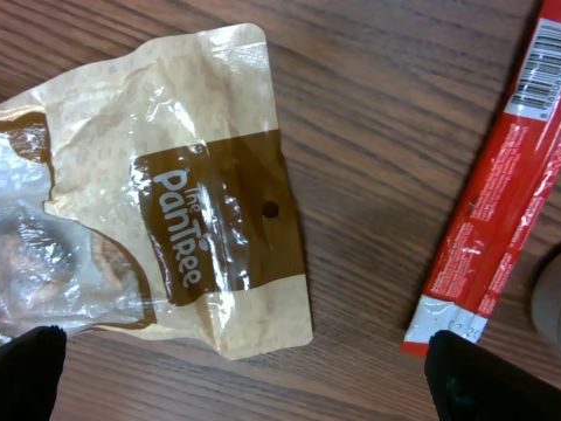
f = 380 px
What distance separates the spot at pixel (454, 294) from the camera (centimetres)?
17.5 cm

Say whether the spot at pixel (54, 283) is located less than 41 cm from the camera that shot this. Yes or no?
yes

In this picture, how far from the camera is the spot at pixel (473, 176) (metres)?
0.163 m

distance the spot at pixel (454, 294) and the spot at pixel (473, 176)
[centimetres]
5.3 cm

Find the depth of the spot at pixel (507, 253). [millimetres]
167 mm

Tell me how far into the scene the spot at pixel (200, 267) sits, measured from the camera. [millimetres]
166 mm

